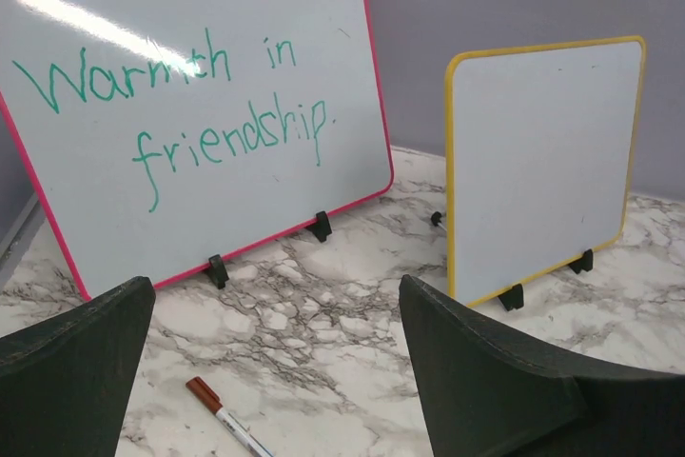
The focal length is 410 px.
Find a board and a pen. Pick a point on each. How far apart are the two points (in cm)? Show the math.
Board: pixel (191, 109), depth ≈ 42.5 cm
Pen: pixel (197, 386), depth ≈ 39.4 cm
Offset in the image plane ≈ 27.5 cm
Depth offset = 42.5 - 39.4 = 3.1 cm
Straight-line distance = √(offset in the image plane² + depth offset²) = √(27.5² + 3.1²) = 27.7 cm
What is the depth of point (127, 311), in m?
0.123
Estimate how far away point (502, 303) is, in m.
0.525
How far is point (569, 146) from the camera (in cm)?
50.0
